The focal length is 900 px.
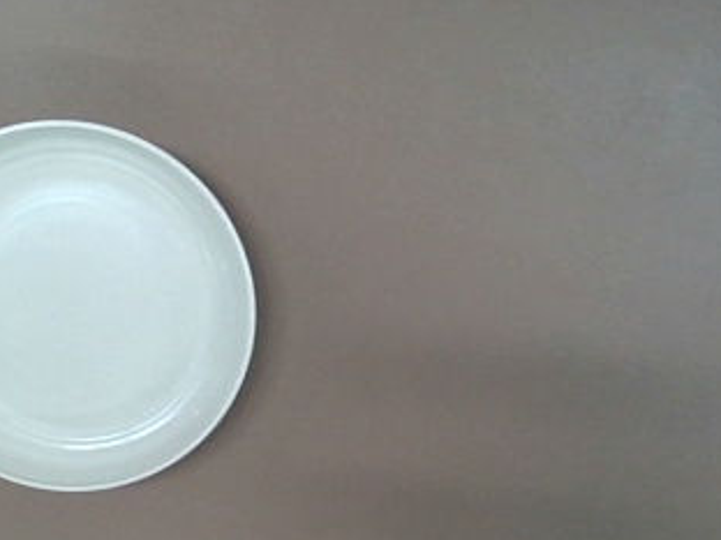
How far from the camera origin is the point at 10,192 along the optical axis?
1.502 feet

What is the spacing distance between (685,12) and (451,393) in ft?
0.762

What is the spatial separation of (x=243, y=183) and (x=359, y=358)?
116 millimetres

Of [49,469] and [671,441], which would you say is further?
[671,441]

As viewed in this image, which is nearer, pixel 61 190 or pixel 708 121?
pixel 61 190

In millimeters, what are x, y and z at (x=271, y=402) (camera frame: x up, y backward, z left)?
(-75, -498, 51)

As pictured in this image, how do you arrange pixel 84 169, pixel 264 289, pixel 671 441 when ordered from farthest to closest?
1. pixel 671 441
2. pixel 264 289
3. pixel 84 169

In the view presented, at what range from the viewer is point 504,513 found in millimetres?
526

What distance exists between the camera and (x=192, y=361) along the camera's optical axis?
1.571 feet

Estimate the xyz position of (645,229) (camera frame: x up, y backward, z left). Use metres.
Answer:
(0.021, -0.512, -0.153)

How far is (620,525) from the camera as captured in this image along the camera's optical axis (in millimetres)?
536

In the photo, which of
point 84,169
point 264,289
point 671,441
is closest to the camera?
point 84,169

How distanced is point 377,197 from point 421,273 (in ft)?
0.159

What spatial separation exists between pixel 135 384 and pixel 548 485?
245 millimetres

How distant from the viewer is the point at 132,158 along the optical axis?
0.454 metres

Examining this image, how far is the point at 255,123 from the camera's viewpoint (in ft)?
1.563

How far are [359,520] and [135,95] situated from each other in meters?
0.269

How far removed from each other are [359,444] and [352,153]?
163 mm

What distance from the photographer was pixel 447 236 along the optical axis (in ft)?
1.635

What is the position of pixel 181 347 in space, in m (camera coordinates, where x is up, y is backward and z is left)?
(-0.042, -0.479, 0.098)

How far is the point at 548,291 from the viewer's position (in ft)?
1.674

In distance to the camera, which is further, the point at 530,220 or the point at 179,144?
the point at 530,220

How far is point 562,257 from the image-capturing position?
0.508m
